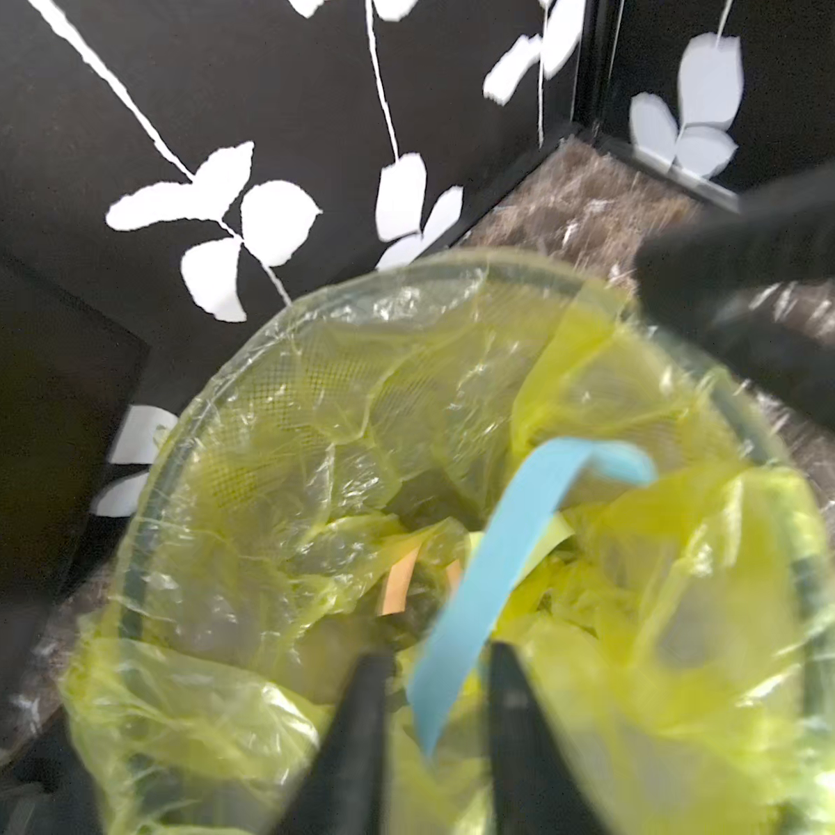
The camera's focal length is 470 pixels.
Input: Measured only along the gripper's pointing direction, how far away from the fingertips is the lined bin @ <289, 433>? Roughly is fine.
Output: Approximately 15 centimetres.
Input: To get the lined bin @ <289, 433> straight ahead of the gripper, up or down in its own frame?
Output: Down.
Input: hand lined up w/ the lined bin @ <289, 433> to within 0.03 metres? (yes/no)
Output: No.
